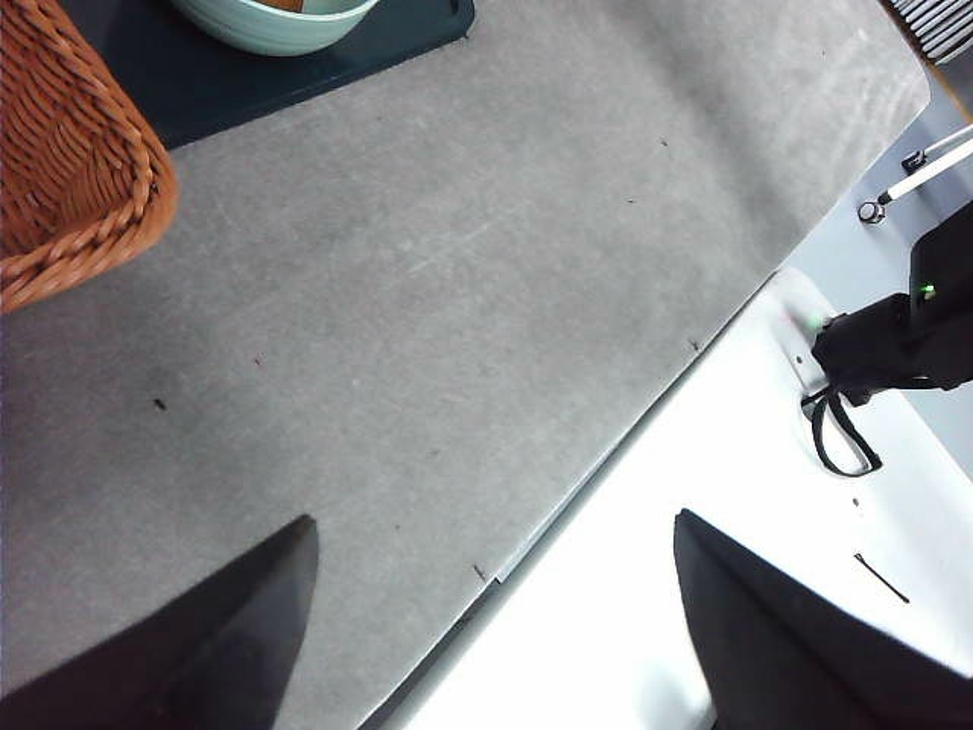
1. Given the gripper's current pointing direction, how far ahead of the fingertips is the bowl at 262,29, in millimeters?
~240 millimeters
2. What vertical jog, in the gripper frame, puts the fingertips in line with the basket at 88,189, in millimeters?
up: 42 millimeters
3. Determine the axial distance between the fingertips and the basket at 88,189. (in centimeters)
~15.9 centimeters
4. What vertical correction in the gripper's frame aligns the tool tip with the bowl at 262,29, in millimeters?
up: 103 millimeters
